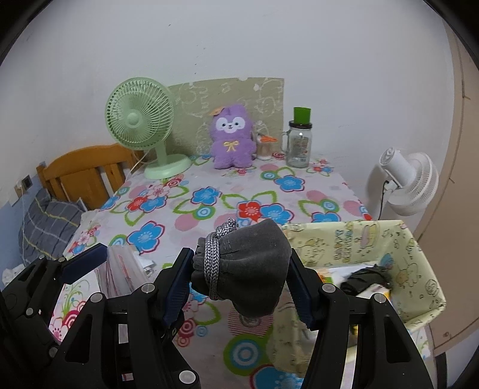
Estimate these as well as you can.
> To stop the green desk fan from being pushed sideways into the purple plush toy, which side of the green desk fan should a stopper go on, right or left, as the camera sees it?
Right
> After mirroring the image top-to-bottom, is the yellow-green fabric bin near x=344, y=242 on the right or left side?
Right
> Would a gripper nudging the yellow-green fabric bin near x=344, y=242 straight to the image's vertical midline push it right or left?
Left
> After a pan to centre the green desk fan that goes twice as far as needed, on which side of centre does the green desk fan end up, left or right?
Right
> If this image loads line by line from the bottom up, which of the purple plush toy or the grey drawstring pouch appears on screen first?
The grey drawstring pouch
